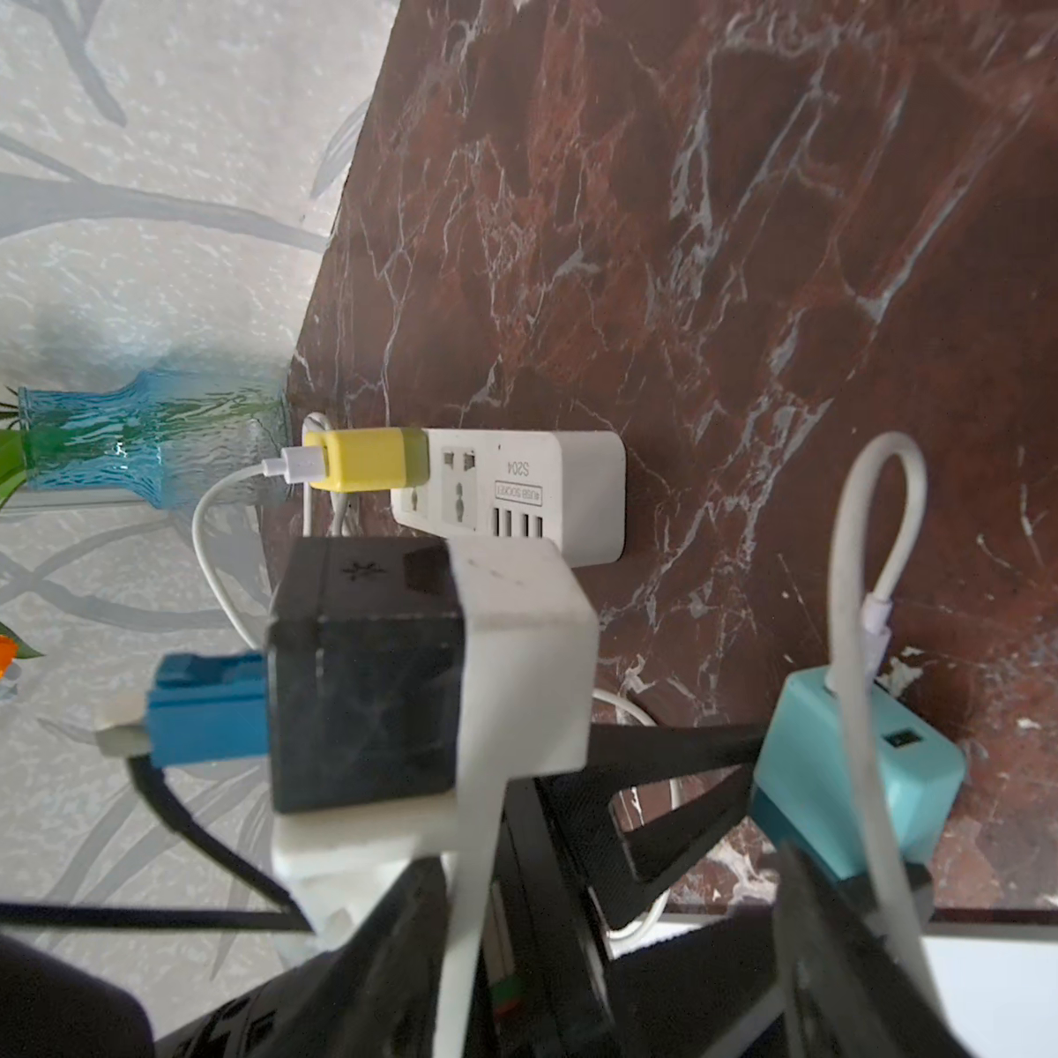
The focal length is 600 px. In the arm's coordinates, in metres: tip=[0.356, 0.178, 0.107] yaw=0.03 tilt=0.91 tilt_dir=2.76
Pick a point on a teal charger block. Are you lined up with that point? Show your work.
Teal charger block: pixel (806, 813)
Spot straight below the gripper: (867, 716)
Error right in the picture ≈ -0.008 m
Error up in the picture ≈ -0.023 m
Picture right, in the arm's axes = (cos(yaw), sin(yaw)) = (cos(0.03), sin(0.03)) = (1.000, 0.030)
Picture up, in the arm's axes = (-sin(yaw), cos(yaw)) = (-0.030, 1.000)
Move = error right · picture right + error up · picture up = -0.008 · (1.000, 0.030) + (-0.023) · (-0.030, 1.000) = (-0.007, -0.023) m
New position = tip + move = (0.356, 0.178) + (-0.007, -0.023) = (0.349, 0.155) m
Length of the move = √((-0.007)² + (-0.023)²) = 0.024 m
Lined up (within 0.02 m)? 0.024 ≥ 0.02, so no
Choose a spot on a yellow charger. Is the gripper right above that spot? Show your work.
Yellow charger: pixel (376, 457)
Spot straight below the gripper: (867, 716)
Error right in the picture ≈ -0.211 m
Error up in the picture ≈ 0.055 m
Picture right, in the arm's axes = (cos(yaw), sin(yaw)) = (cos(0.03), sin(0.03)) = (1.000, 0.030)
Picture up, in the arm's axes = (-sin(yaw), cos(yaw)) = (-0.030, 1.000)
Move = error right · picture right + error up · picture up = -0.211 · (1.000, 0.030) + 0.055 · (-0.030, 1.000) = (-0.213, 0.049) m
New position = tip + move = (0.356, 0.178) + (-0.213, 0.049) = (0.143, 0.227) m
Length of the move = √((-0.213)² + 0.049²) = 0.219 m
Lined up (within 0.02 m)? 0.219 ≥ 0.02, so no
